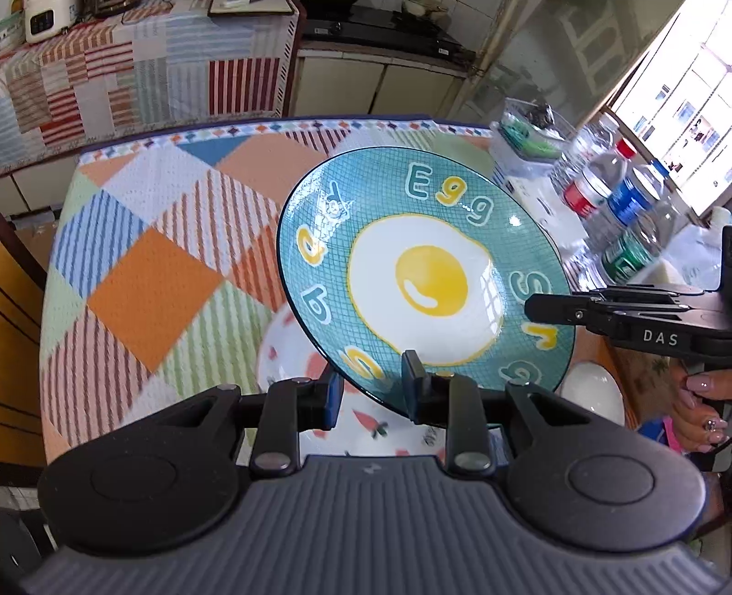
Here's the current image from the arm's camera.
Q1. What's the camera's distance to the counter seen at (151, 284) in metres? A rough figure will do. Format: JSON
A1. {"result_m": 0.31}

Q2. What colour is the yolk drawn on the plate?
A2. Yellow

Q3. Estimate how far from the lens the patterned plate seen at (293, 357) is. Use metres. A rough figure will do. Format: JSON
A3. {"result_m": 0.29}

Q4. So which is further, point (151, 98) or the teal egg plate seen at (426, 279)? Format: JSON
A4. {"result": "point (151, 98)"}

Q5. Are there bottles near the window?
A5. Yes, several

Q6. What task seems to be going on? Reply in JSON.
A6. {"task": "moving a plate above a table with a gripper"}

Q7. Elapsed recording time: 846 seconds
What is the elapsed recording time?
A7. 846 seconds

